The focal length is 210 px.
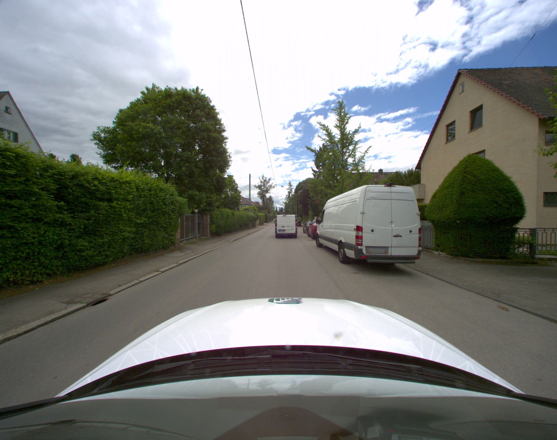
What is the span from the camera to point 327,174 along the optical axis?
24.0 meters

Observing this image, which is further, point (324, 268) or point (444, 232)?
point (444, 232)

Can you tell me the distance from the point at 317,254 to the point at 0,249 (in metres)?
8.66

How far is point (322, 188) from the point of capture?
941 inches

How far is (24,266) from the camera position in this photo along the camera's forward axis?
14.9 feet

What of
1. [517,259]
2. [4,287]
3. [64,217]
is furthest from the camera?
[517,259]

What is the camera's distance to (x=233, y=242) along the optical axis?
1514cm

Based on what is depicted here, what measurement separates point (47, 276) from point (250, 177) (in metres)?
31.2

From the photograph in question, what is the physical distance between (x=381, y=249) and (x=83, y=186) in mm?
8522

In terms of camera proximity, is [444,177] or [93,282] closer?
[93,282]

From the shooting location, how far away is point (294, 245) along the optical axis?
39.9 feet

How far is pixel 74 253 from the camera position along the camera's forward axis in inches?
217

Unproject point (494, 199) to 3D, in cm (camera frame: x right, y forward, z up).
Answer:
(715, 702, 65)

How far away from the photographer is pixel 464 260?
7332 millimetres

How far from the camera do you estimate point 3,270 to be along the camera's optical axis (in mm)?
4219

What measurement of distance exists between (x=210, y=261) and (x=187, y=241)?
5.70 meters

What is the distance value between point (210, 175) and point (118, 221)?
38.7 feet

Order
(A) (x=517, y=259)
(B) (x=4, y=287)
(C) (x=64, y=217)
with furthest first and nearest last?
(A) (x=517, y=259), (C) (x=64, y=217), (B) (x=4, y=287)

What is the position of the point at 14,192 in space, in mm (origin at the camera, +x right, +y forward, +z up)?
(-5325, 4138, 508)

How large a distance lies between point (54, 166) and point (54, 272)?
8.46ft

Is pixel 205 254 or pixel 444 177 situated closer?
pixel 444 177

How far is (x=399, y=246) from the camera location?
605 cm

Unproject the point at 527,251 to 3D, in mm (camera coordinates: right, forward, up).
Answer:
(8794, 7463, -1174)
